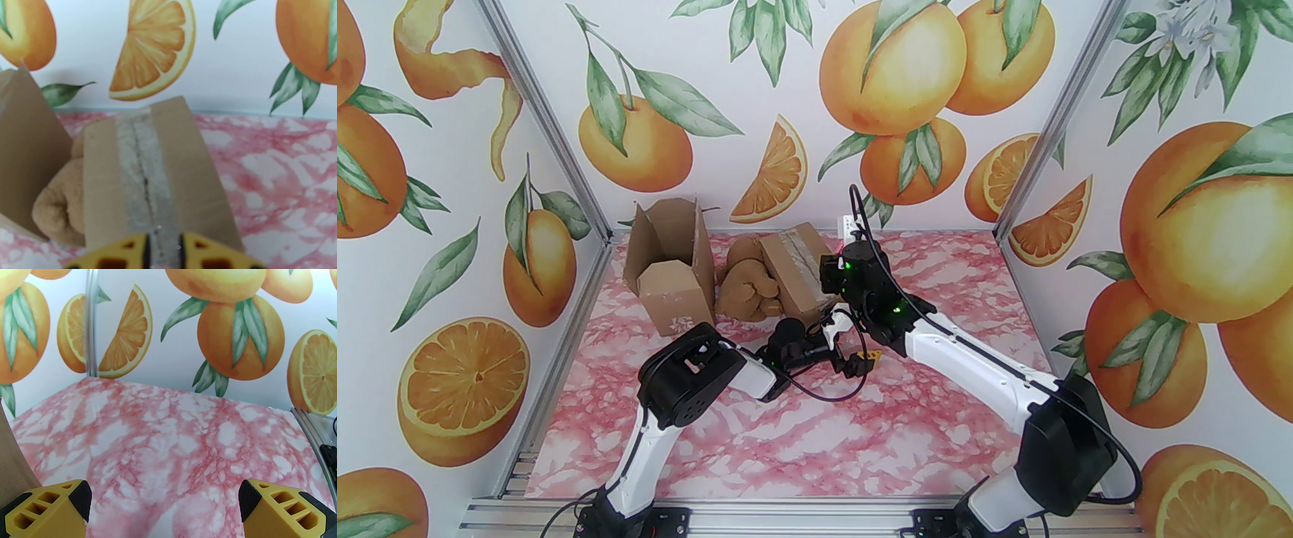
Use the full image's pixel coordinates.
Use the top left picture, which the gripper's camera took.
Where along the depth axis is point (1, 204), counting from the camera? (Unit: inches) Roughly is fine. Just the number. 10
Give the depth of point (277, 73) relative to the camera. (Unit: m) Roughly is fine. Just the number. 0.40
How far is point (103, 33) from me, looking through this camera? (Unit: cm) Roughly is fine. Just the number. 42
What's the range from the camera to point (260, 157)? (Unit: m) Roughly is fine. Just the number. 0.40
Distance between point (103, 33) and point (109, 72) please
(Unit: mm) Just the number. 101
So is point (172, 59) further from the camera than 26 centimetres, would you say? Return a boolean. True
